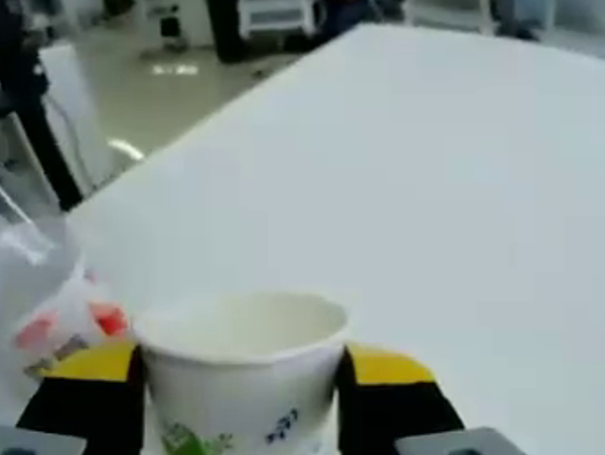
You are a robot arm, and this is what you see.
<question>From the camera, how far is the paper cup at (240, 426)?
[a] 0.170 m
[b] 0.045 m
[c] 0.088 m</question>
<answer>[c] 0.088 m</answer>
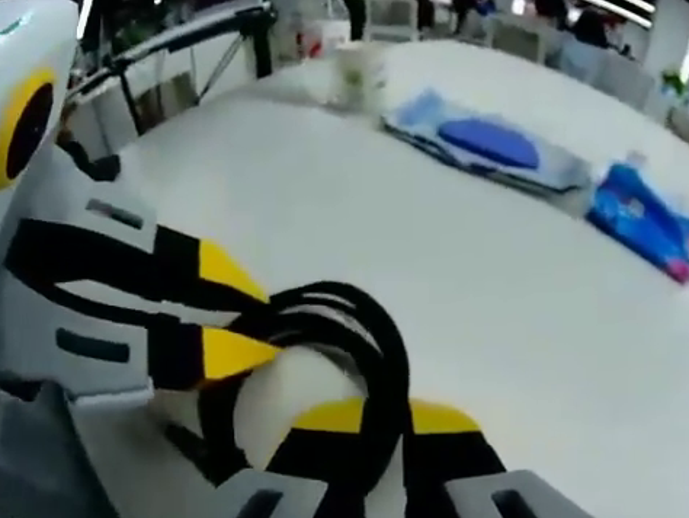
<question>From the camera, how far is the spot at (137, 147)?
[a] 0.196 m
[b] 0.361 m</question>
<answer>[b] 0.361 m</answer>
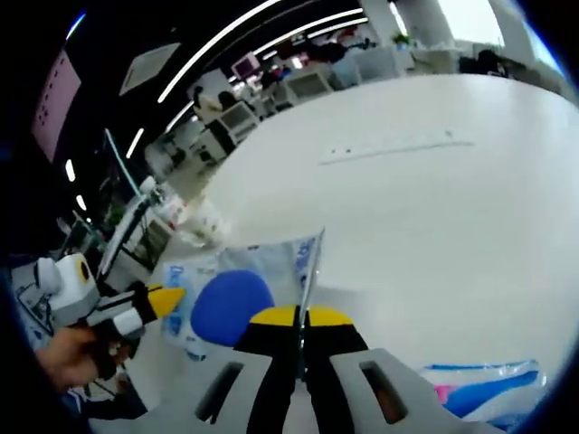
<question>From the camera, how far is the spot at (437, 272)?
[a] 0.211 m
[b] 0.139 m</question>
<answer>[b] 0.139 m</answer>
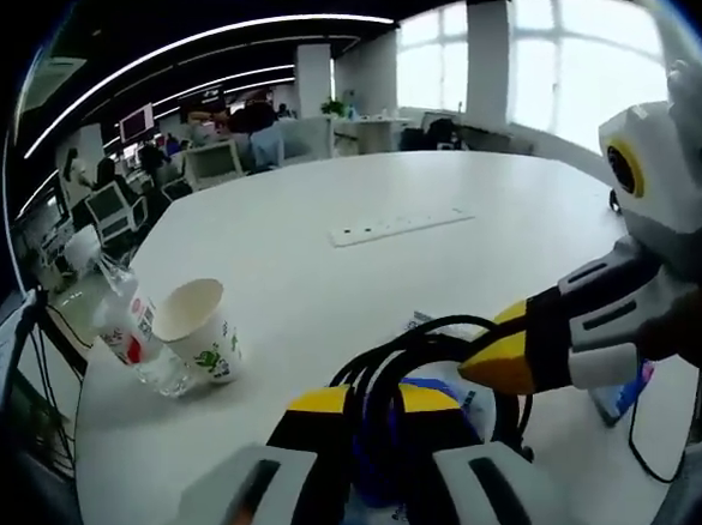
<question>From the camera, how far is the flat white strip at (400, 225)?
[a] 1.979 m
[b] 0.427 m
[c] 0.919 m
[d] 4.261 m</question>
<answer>[b] 0.427 m</answer>
